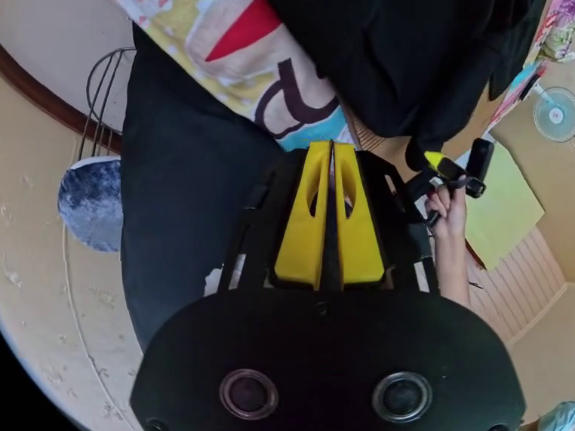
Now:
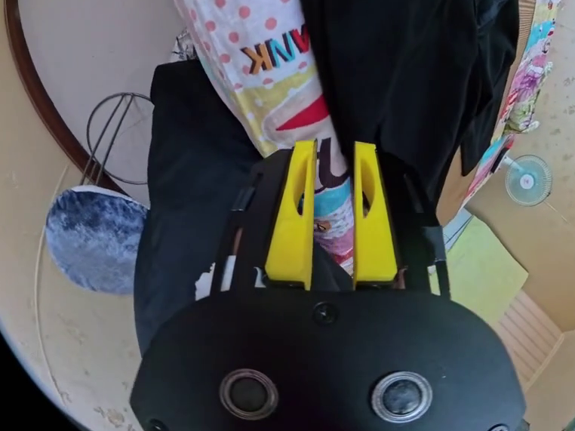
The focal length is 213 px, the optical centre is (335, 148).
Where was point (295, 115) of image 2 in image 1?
[222, 35]
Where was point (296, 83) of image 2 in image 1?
out of view
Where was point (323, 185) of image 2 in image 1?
[299, 121]
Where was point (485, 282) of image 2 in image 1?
[501, 212]
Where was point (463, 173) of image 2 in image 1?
[490, 98]
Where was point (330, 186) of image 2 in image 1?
[309, 121]
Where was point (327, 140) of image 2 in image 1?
[287, 63]
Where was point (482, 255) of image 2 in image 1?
[501, 183]
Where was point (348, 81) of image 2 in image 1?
out of view
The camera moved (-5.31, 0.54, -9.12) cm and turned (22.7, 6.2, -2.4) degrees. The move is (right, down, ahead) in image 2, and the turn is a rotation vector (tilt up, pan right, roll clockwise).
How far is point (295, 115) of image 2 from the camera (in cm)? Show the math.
In image 1: (222, 35)
Lens distortion: too large to triangulate
Depth ≈ 23.8 cm
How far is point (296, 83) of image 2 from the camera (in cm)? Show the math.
In image 1: out of view, so can't triangulate
Depth ≈ 21.5 cm
